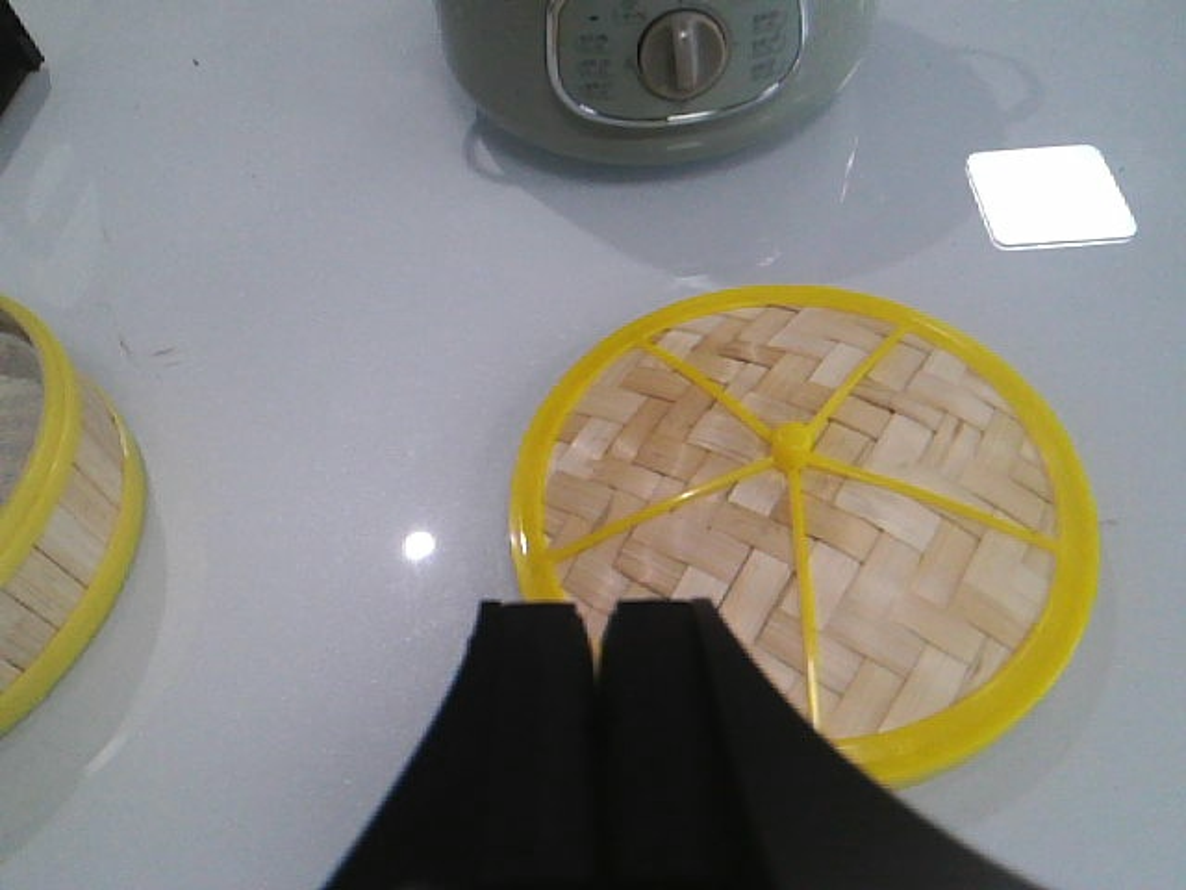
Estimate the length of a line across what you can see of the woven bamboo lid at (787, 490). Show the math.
True size ≈ 21.5 cm
Opposite edges: (564, 380), (1079, 633)
Apparent size = √((1079 − 564)² + (633 − 380)²) = 574 px
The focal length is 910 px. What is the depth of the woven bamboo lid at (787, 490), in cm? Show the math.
Depth = focal length × true size ÷ apparent size = 910 × 21.5 ÷ 574 = 34.1 cm
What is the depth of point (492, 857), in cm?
7.1
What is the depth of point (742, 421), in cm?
35.4
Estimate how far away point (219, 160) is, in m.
0.55
